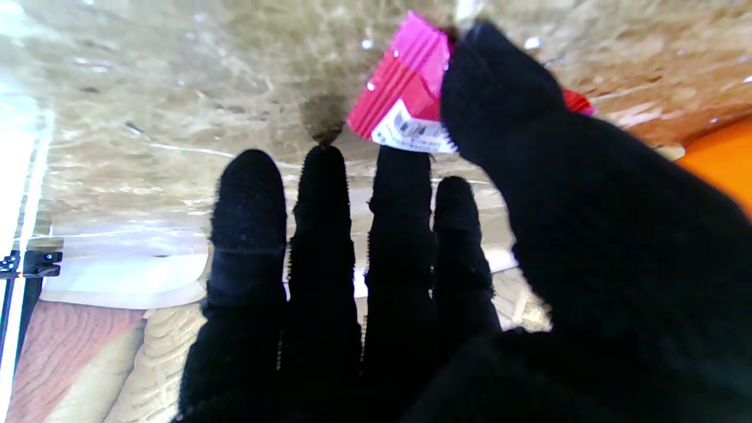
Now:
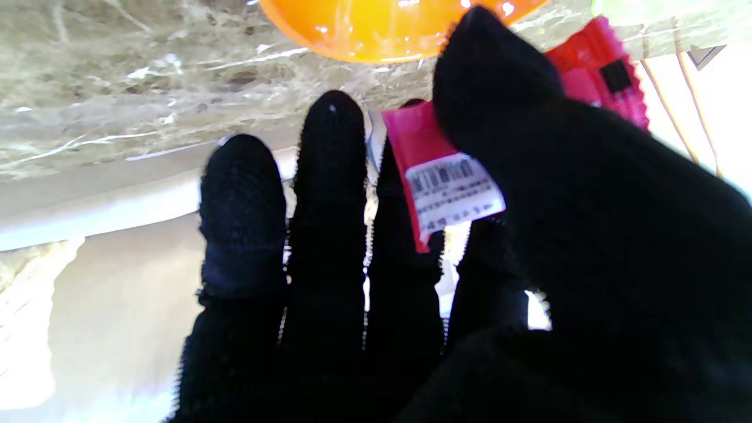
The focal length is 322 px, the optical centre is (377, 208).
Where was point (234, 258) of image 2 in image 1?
on the gripper
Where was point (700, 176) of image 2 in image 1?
on the gripper
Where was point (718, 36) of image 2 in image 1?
out of view
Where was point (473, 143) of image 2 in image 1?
on the gripper
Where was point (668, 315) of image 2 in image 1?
on the gripper
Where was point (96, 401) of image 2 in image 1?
out of view
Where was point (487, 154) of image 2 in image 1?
on the gripper
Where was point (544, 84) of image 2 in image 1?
on the gripper
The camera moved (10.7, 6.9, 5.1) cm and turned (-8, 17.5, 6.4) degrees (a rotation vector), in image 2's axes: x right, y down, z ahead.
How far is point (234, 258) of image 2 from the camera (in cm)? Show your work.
Same point in image 1: it moves with the camera, so can't triangulate
Depth by eye ~ 8.1 cm
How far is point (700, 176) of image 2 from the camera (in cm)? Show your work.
Same point in image 1: it moves with the camera, so can't triangulate
Depth by eye ~ 4.5 cm
